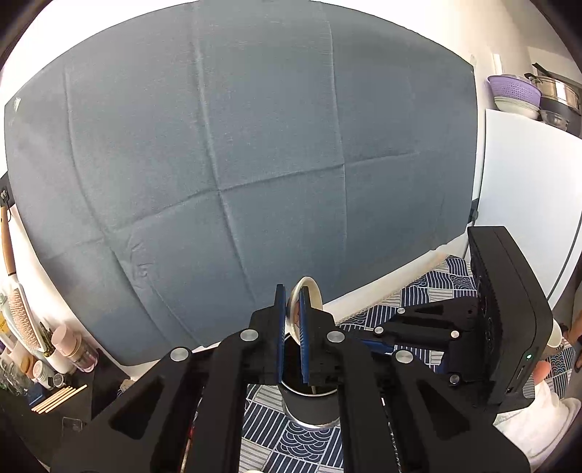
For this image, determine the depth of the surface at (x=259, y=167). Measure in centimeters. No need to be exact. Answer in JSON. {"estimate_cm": 31}
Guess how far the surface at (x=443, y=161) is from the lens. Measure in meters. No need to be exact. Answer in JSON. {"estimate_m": 0.46}
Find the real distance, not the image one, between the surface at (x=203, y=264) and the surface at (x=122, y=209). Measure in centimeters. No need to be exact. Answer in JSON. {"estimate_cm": 15}
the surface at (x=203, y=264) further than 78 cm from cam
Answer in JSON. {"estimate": false}
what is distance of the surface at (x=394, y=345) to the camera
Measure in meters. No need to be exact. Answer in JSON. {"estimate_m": 0.15}
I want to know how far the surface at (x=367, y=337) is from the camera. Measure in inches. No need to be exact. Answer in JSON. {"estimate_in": 6}
